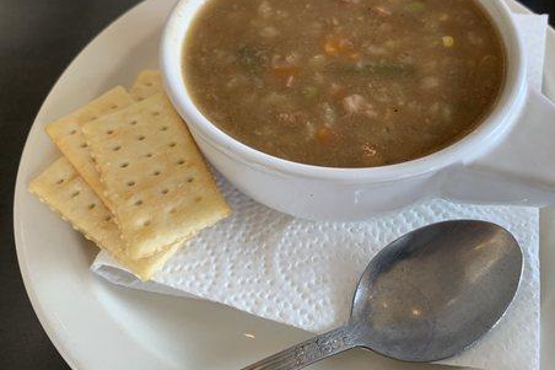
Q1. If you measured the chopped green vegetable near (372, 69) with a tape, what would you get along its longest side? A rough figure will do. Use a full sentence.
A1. The object referred to as the chopped green vegetable near (372, 69) is roughly 0.03 m long.

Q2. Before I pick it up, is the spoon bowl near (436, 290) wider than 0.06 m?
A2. No

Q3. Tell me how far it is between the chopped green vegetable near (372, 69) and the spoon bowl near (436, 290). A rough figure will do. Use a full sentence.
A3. The real-world distance between the chopped green vegetable near (372, 69) and the spoon bowl near (436, 290) is approximately 0.08 m.

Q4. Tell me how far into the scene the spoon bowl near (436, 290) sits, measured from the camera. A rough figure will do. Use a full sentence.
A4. The distance from the camera to the spoon bowl near (436, 290) is 0.31 m.

